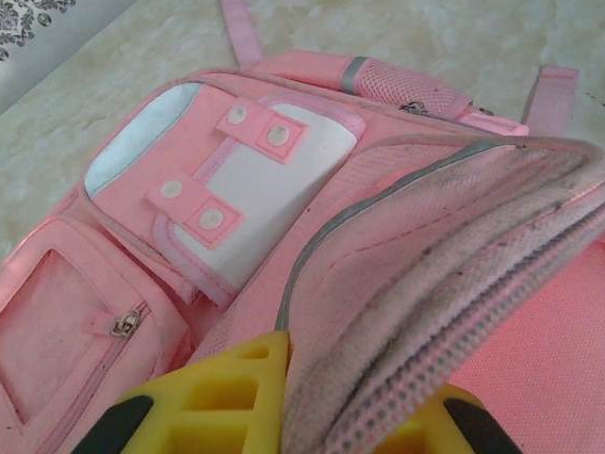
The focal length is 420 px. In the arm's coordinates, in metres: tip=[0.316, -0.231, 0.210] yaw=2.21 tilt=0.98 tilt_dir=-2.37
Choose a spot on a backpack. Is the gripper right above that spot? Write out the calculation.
Backpack: pixel (342, 190)
Going straight down, the gripper lands at: (358, 407)
Offset right in the picture ≈ 0.006 m (as if seen from straight overhead; perspective puts the point's pixel left of the landing spot)
Offset up in the picture ≈ 0.082 m
Picture right, in the arm's axes = (cos(yaw), sin(yaw)) = (cos(2.21), sin(2.21)) = (-0.597, 0.803)
Picture up, in the arm's axes = (-sin(yaw), cos(yaw)) = (-0.803, -0.597)
Move = offset right × picture right + offset up × picture up = 0.006 × (-0.597, 0.803) + 0.082 × (-0.803, -0.597) = (-0.069, -0.044) m
Target = tip + move = (0.316, -0.231) + (-0.069, -0.044) = (0.247, -0.275) m
Length of the move = √((-0.069)² + (-0.044)²) = 0.082 m
Lined up (within 0.02 m)? 0.082 ≥ 0.02, so no
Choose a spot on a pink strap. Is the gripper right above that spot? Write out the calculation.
Pink strap: pixel (549, 115)
Going straight down, the gripper lands at: (358, 407)
Offset right in the picture ≈ 0.161 m
Offset up in the picture ≈ 0.199 m
Picture right, in the arm's axes = (cos(yaw), sin(yaw)) = (cos(2.21), sin(2.21)) = (-0.597, 0.803)
Picture up, in the arm's axes = (-sin(yaw), cos(yaw)) = (-0.803, -0.597)
Move = offset right × picture right + offset up × picture up = 0.161 × (-0.597, 0.803) + 0.199 × (-0.803, -0.597) = (-0.256, 0.010) m
Target = tip + move = (0.316, -0.231) + (-0.256, 0.010) = (0.060, -0.221) m
Length of the move = √((-0.256)² + 0.010²) = 0.256 m
Lined up (within 0.02 m)? 0.256 ≥ 0.02, so no
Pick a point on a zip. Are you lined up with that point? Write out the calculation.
Zip: pixel (125, 326)
Going straight down, the gripper lands at: (358, 407)
Offset right in the picture ≈ -0.113 m
Offset up in the picture ≈ 0.033 m
Picture right, in the arm's axes = (cos(yaw), sin(yaw)) = (cos(2.21), sin(2.21)) = (-0.597, 0.803)
Picture up, in the arm's axes = (-sin(yaw), cos(yaw)) = (-0.803, -0.597)
Move = offset right × picture right + offset up × picture up = -0.113 × (-0.597, 0.803) + 0.033 × (-0.803, -0.597) = (0.041, -0.110) m
Target = tip + move = (0.316, -0.231) + (0.041, -0.110) = (0.357, -0.341) m
Length of the move = √(0.041² + (-0.110)²) = 0.117 m
Lined up (within 0.02 m)? 0.117 ≥ 0.02, so no
